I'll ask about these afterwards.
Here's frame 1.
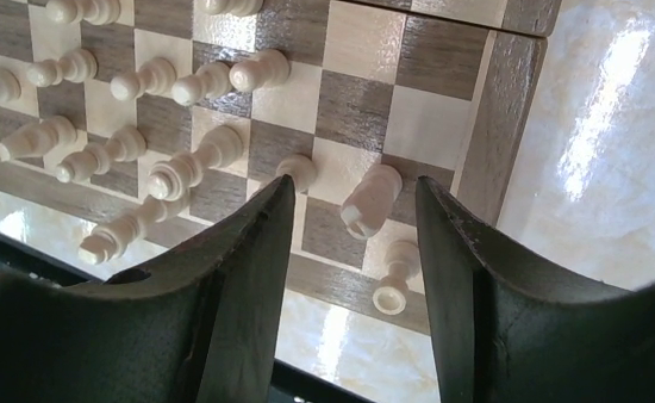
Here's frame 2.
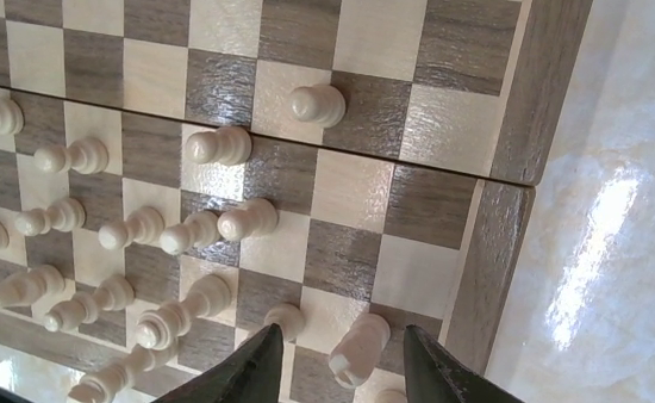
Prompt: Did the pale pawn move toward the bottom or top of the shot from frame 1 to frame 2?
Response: bottom

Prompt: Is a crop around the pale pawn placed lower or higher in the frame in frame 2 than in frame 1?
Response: lower

